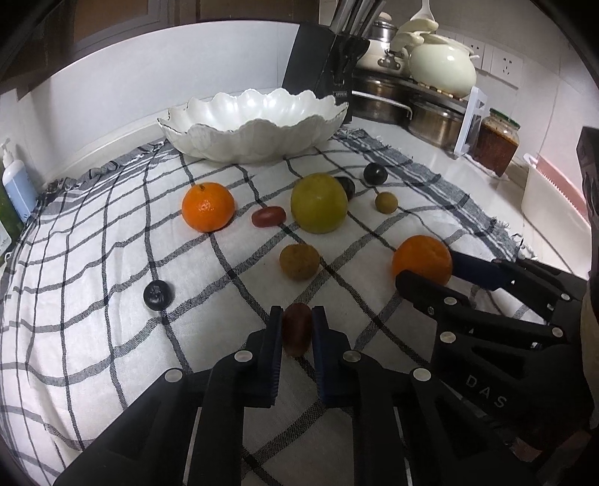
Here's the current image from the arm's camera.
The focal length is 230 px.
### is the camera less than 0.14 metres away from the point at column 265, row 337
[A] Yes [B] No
[A]

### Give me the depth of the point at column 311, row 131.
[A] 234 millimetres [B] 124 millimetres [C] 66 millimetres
[A]

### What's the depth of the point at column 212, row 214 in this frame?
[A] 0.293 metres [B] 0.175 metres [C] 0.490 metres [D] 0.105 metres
[B]

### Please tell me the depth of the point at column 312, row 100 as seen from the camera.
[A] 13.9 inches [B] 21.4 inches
[A]

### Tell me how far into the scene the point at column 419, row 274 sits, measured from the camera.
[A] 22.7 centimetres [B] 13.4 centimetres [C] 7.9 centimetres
[B]

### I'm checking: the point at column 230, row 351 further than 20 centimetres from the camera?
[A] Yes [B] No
[B]

